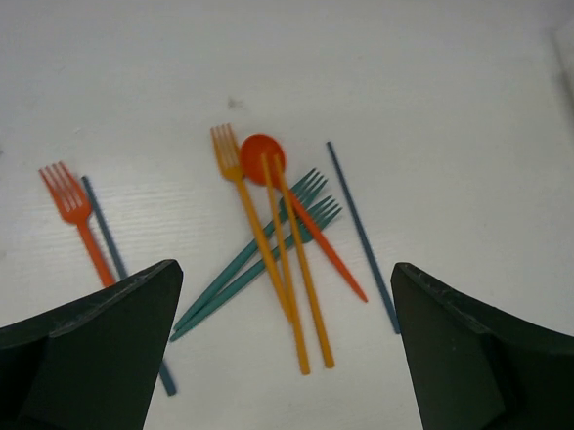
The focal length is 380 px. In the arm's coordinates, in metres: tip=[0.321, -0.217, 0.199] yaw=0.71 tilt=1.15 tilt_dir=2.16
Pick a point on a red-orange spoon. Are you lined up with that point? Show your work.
Red-orange spoon: pixel (259, 144)
Spot straight below the gripper: (239, 297)
Error right in the picture ≈ 0.009 m
Error up in the picture ≈ 0.130 m
Picture right, in the arm's axes = (cos(yaw), sin(yaw)) = (cos(0.71), sin(0.71)) = (0.758, 0.652)
Picture up, in the arm's axes = (-sin(yaw), cos(yaw)) = (-0.652, 0.758)
Move = error right × picture right + error up × picture up = 0.009 × (0.758, 0.652) + 0.130 × (-0.652, 0.758) = (-0.078, 0.104) m
New position = tip + move = (0.321, -0.217) + (-0.078, 0.104) = (0.243, -0.113) m
Distance to move = √((-0.078)² + 0.104²) = 0.130 m
Lined up (within 0.02 m)? 0.130 ≥ 0.02, so no
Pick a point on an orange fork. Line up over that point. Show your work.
Orange fork: pixel (67, 194)
Spot straight below the gripper: (239, 297)
Error right in the picture ≈ -0.139 m
Error up in the picture ≈ 0.077 m
Picture right, in the arm's axes = (cos(yaw), sin(yaw)) = (cos(0.71), sin(0.71)) = (0.758, 0.652)
Picture up, in the arm's axes = (-sin(yaw), cos(yaw)) = (-0.652, 0.758)
Move = error right × picture right + error up × picture up = -0.139 × (0.758, 0.652) + 0.077 × (-0.652, 0.758) = (-0.156, -0.032) m
New position = tip + move = (0.321, -0.217) + (-0.156, -0.032) = (0.165, -0.249) m
Distance to move = √((-0.156)² + (-0.032)²) = 0.159 m
Lined up before the move (within 0.02 m)? 0.159 ≥ 0.02, so no
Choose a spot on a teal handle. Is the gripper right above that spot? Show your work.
Teal handle: pixel (238, 263)
Spot straight below the gripper: (239, 297)
Error right in the picture ≈ -0.004 m
Error up in the picture ≈ 0.028 m
Picture right, in the arm's axes = (cos(yaw), sin(yaw)) = (cos(0.71), sin(0.71)) = (0.758, 0.652)
Picture up, in the arm's axes = (-sin(yaw), cos(yaw)) = (-0.652, 0.758)
Move = error right × picture right + error up × picture up = -0.004 × (0.758, 0.652) + 0.028 × (-0.652, 0.758) = (-0.021, 0.019) m
New position = tip + move = (0.321, -0.217) + (-0.021, 0.019) = (0.300, -0.198) m
Distance to move = √((-0.021)² + 0.019²) = 0.028 m
Lined up (within 0.02 m)? 0.028 ≥ 0.02, so no
